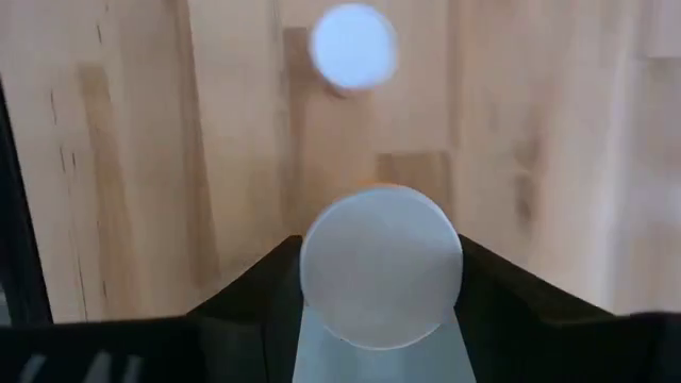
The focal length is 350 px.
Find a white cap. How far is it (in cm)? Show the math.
Location: (381, 259)
Edge pixels: (381, 187), (381, 348)
Size in the image = 348 - 187 = 161 px
Real size ≈ 4.4 cm
Distance = focal length × real size / size in the image = 350 × 4.4 / 161 = 9.6 cm
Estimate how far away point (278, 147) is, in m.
0.177
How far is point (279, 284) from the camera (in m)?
0.076
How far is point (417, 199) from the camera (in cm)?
9.0
